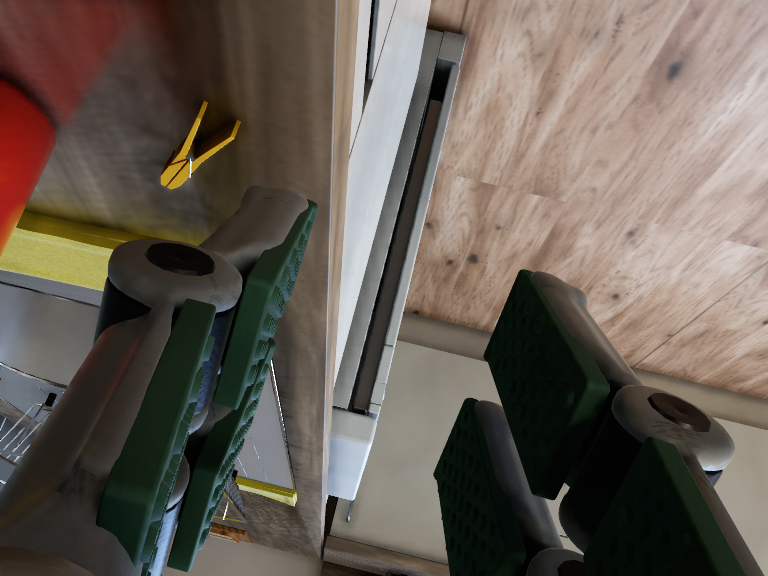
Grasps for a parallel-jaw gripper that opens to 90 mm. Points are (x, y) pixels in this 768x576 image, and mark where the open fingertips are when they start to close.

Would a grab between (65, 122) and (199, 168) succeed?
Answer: No

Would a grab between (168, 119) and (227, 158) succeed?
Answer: Yes

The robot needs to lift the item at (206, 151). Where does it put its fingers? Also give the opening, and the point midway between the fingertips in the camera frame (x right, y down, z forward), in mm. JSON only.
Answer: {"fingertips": [[160, 129], [229, 164]], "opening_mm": 36, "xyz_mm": [-91, -68, 343]}

